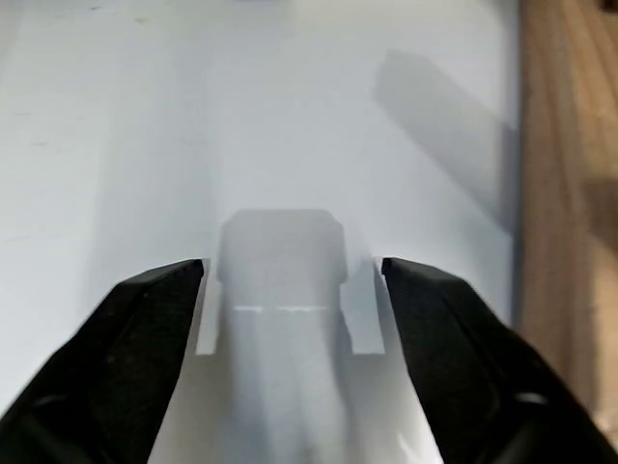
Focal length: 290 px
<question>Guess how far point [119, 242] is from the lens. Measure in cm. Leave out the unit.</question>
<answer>11.1</answer>
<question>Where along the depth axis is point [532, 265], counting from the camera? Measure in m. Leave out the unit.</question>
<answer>0.103</answer>
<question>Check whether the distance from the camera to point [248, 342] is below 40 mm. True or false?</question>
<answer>False.</answer>
